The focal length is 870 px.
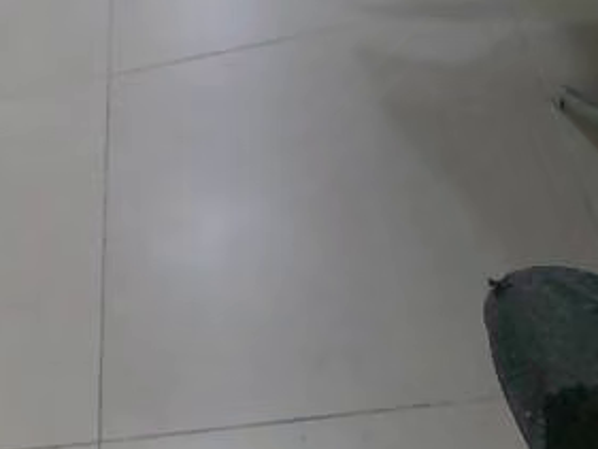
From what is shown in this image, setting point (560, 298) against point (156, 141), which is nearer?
point (560, 298)

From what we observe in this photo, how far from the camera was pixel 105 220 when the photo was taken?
1.038 meters

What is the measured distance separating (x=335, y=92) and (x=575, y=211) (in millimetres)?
315

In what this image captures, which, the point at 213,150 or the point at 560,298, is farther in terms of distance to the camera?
the point at 213,150

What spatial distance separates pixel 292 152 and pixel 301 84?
10.7cm

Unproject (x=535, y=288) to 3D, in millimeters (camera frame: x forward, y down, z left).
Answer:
(99, 7, -25)

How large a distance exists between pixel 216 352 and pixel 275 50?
1.413 feet

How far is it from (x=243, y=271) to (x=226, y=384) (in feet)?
0.432

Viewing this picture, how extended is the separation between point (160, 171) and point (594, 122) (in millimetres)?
493

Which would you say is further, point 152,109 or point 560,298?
point 152,109

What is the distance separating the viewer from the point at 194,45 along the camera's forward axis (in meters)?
1.178

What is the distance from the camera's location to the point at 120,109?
113.4 cm

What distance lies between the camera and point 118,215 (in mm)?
1038

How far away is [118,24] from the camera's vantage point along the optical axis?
1.224 meters

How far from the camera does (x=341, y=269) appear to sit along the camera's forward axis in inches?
37.71

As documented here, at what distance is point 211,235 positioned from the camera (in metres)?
1.005

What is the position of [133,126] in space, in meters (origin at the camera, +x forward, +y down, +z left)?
(1.114, -0.127, 0.216)

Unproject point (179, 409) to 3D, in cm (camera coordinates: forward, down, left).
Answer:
(90.2, 19.4, 12.5)

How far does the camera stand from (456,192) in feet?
3.244

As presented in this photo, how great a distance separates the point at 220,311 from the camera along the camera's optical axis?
3.121ft

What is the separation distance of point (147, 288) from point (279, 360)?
17.8cm
